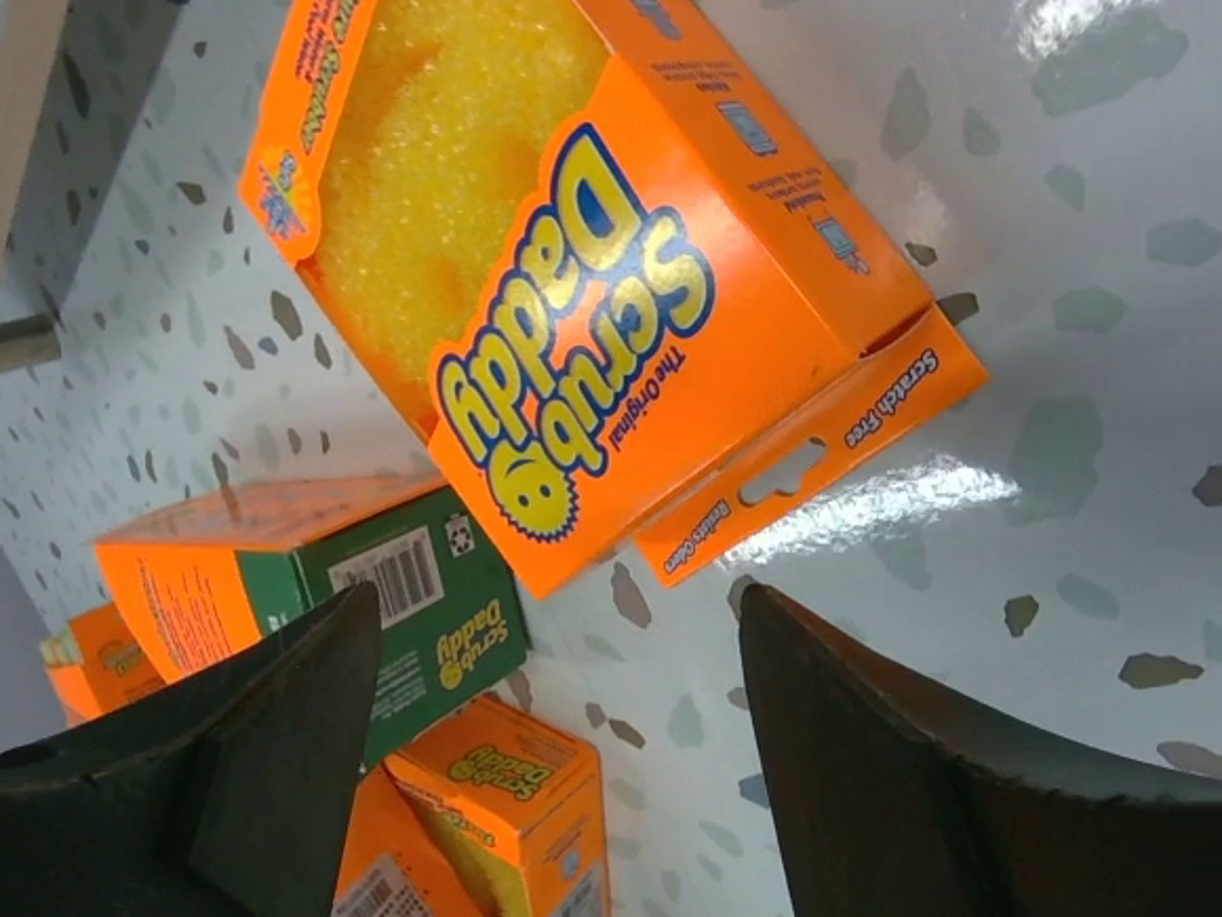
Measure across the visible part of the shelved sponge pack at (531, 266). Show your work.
Real size ≈ 10.8 cm
Edge pixels: (377, 380), (765, 93)
Apparent size = √((765 - 377)² + (380 - 93)²) = 483 px
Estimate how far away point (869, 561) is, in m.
0.19
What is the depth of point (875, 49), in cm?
14.8
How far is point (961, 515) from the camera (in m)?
0.17
